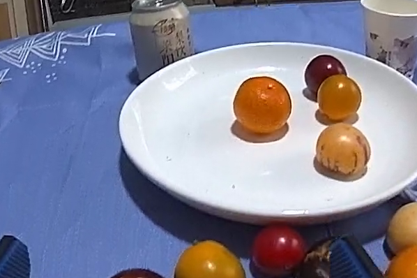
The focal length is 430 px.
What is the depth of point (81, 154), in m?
0.366
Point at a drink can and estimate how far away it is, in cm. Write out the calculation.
Pixel: (160, 43)
Opposite edges: (132, 39), (191, 30)
Apparent size = √((191 - 132)² + (39 - 30)²) = 60 px
Real size ≈ 6.1 cm
Depth = focal length · real size / apparent size = 430 · 6.1 / 60 = 43.7 cm
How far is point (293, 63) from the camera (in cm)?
42.6
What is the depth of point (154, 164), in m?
0.305
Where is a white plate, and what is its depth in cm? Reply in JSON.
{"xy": [185, 144], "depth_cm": 35.0}
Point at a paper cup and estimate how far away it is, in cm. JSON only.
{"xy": [394, 33], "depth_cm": 36.8}
